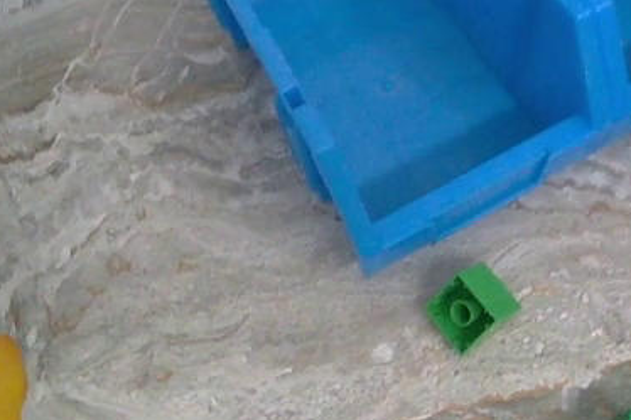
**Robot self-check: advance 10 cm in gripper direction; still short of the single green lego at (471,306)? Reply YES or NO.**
YES

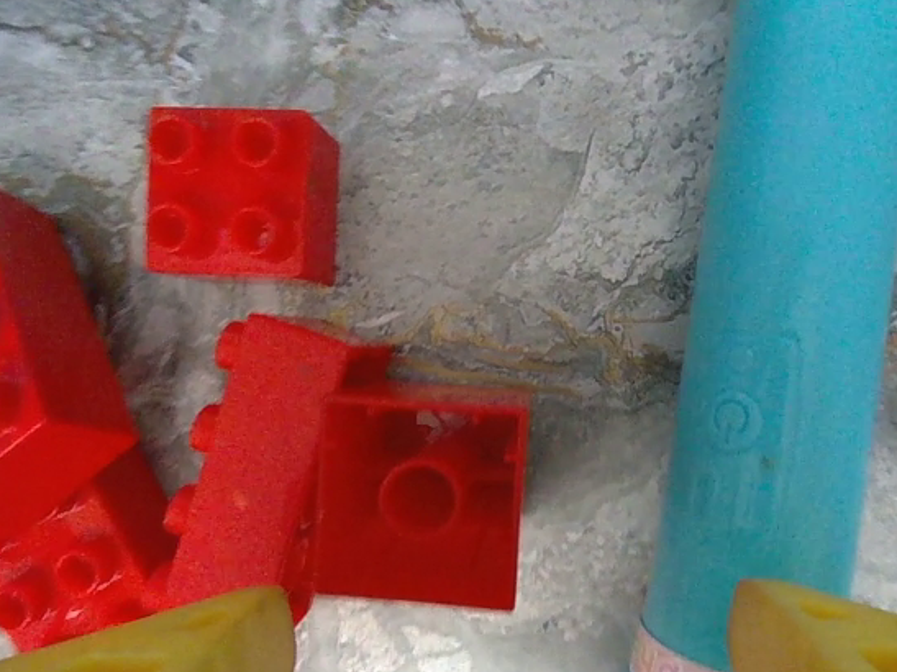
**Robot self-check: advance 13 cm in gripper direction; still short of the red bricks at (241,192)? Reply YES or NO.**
NO

